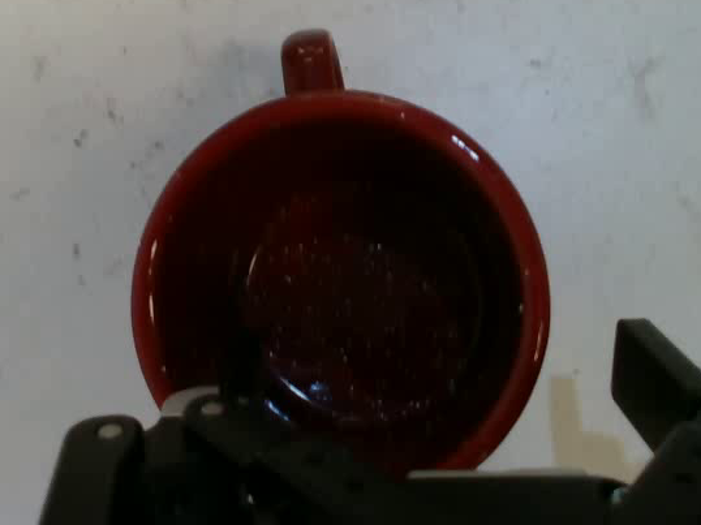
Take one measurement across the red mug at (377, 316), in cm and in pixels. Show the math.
Real size ≈ 10.1 cm
Edge pixels: (177, 171), (516, 418)
Size in the image = sqrt((516 - 177)^2 + (418 - 171)^2) = 419 px
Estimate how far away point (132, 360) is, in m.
0.282
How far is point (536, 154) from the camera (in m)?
0.264
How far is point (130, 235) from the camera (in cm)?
28.7
